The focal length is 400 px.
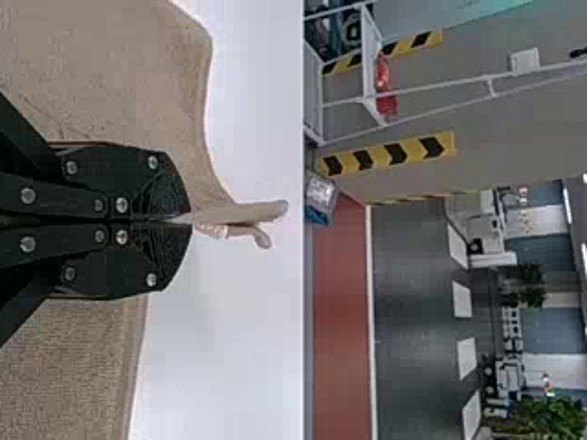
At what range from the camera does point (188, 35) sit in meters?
0.339

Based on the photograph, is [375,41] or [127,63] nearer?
[127,63]

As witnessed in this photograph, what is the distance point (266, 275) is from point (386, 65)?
1877 mm

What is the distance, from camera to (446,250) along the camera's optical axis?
6.022 m

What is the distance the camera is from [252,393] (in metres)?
0.372

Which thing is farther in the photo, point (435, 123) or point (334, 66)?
point (334, 66)

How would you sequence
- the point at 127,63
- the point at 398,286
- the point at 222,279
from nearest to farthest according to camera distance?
the point at 127,63 < the point at 222,279 < the point at 398,286

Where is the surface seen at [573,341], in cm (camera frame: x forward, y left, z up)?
(1132.3, -845.4, -369.6)

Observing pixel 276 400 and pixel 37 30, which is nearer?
pixel 37 30

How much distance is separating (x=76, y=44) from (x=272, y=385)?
33.0 centimetres

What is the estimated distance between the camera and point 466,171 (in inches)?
88.27

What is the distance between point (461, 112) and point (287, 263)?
5.940 feet

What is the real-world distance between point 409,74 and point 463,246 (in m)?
6.246

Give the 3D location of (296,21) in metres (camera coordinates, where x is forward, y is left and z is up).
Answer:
(0.535, -0.004, 0.269)

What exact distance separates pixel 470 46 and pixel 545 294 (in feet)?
41.342

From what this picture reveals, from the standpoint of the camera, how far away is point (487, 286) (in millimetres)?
10006

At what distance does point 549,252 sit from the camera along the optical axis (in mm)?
11911

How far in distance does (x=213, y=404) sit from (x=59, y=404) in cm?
13.0

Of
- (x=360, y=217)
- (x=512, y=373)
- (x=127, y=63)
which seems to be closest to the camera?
(x=127, y=63)

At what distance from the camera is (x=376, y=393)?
2977 mm

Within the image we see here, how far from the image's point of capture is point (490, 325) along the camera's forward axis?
9780 mm

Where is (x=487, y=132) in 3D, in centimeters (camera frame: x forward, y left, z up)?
(186.0, -94.1, 42.4)

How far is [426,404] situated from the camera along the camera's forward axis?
4.055 m
